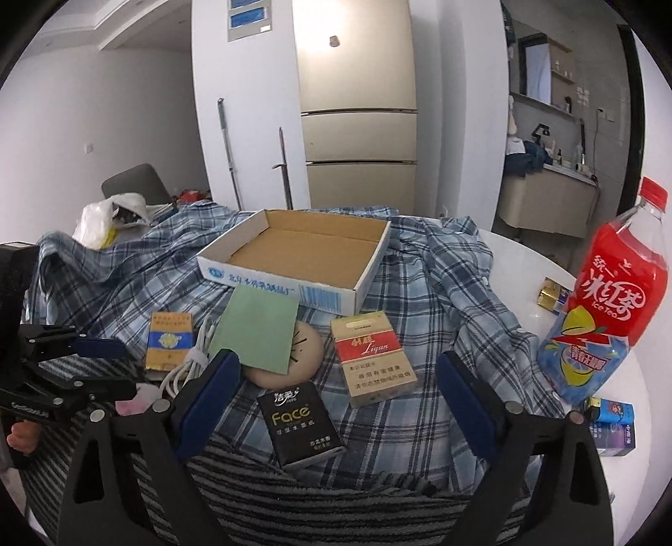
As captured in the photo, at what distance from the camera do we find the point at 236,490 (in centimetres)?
11.7

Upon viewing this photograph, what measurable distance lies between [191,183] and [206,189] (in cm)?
31.9

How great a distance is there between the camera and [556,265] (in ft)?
1.153

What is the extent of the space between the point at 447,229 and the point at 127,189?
1.280m

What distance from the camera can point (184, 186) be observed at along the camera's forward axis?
2.878 meters

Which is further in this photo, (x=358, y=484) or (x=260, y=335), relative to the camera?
(x=260, y=335)

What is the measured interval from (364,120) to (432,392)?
3.704ft

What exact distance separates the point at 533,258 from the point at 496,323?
0.274 m

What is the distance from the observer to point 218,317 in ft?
0.964

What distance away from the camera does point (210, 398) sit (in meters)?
0.076

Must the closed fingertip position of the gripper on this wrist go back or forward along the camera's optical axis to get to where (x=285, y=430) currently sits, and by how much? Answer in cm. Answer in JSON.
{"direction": "forward", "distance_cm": 3.2}

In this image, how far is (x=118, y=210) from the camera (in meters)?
0.490

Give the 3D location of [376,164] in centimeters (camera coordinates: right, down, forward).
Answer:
(19.3, -53.5, 110.3)

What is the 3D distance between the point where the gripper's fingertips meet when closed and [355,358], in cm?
9.0

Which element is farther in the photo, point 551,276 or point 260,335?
point 551,276

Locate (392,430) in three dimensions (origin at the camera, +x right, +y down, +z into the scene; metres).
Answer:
(0.046, 0.119, 0.177)

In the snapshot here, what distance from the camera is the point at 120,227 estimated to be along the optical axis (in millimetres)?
453

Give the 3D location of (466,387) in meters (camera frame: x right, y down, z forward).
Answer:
(0.046, 0.038, 0.077)

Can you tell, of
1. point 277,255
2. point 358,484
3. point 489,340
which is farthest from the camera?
point 277,255

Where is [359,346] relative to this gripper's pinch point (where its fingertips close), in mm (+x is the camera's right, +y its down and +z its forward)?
(21, 22, 94)

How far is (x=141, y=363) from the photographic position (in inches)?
8.41

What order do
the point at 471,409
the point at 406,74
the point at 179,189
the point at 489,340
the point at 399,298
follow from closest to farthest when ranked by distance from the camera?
the point at 471,409 < the point at 489,340 < the point at 399,298 < the point at 406,74 < the point at 179,189

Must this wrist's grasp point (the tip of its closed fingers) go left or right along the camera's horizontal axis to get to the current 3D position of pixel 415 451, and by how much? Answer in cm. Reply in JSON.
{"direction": "right", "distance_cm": 6.0}

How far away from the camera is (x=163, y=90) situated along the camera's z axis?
6.594 feet

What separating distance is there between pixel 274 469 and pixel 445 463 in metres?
0.125

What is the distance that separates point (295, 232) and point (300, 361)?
10.98 inches
